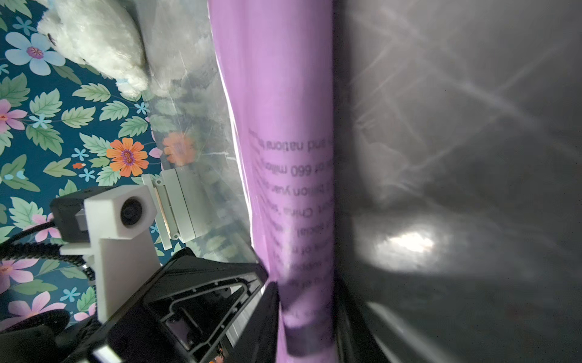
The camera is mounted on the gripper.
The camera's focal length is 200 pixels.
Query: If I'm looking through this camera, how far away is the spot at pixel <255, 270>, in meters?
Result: 0.15 meters
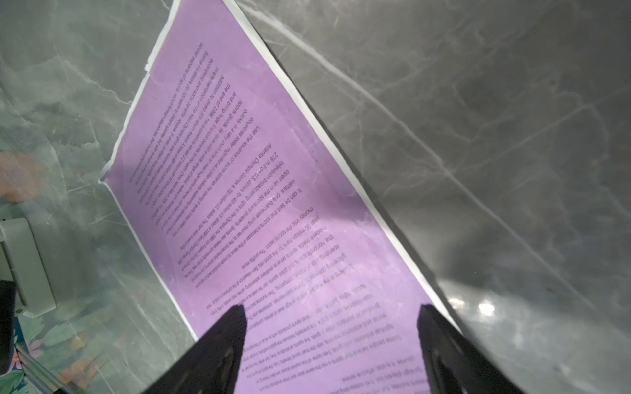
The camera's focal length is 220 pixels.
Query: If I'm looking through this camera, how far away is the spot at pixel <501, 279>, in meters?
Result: 0.10 meters
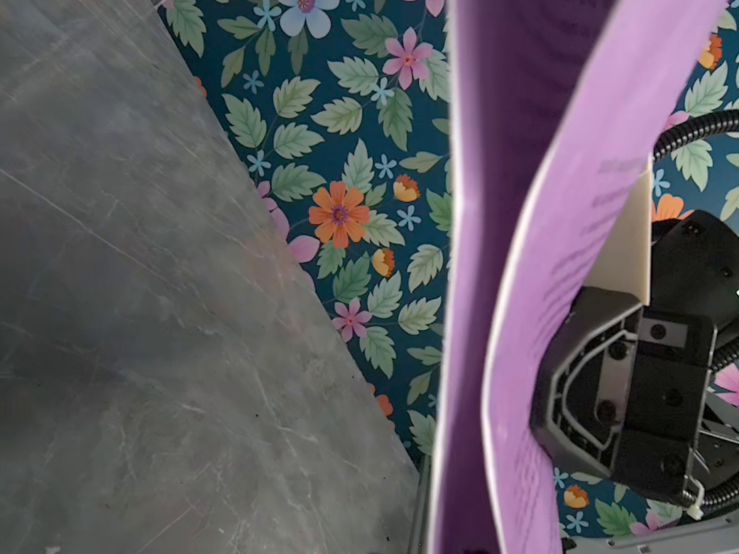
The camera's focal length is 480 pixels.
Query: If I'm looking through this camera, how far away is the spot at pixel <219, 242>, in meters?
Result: 0.49 meters
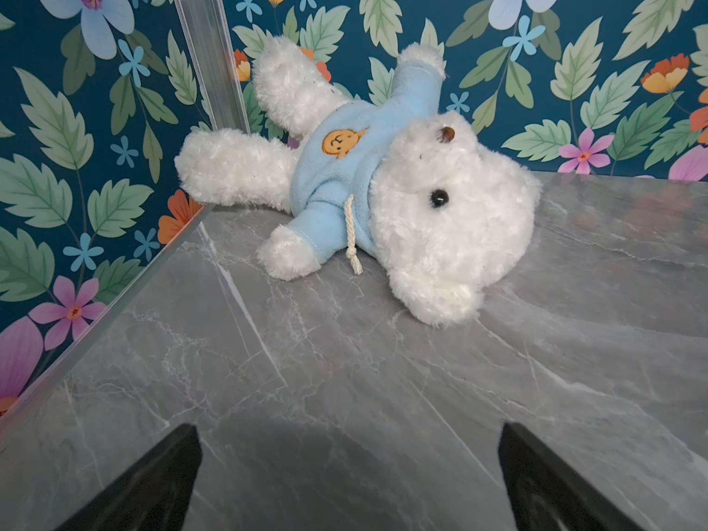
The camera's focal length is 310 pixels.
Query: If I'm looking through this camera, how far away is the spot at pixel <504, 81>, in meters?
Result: 0.36 meters
